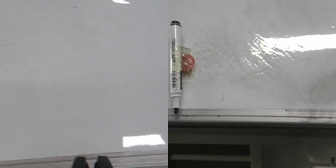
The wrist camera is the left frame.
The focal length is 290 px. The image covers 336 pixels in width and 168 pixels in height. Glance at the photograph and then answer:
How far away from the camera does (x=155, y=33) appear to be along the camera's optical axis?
0.189 metres

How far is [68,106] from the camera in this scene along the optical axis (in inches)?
7.35

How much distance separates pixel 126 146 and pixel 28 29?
0.099 metres

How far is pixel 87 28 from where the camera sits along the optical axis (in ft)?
0.632

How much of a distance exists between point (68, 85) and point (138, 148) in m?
0.060

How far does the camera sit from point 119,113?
0.184 meters

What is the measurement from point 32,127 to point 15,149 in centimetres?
1.8

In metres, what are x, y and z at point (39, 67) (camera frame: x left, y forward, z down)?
(0.029, 0.191, -0.011)

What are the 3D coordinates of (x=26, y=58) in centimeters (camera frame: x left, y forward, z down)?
(3.7, 19.2, -1.7)

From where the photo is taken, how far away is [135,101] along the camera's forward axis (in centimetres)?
18.4

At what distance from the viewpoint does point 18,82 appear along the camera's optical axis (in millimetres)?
191

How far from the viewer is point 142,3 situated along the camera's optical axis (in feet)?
0.632

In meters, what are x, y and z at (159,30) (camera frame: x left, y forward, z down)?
(-0.049, 0.190, -0.035)

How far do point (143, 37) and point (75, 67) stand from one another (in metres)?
0.048

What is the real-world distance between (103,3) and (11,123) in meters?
0.099

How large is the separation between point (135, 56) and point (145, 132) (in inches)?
1.94

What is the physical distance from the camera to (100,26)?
0.631ft

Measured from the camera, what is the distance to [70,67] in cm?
19.0
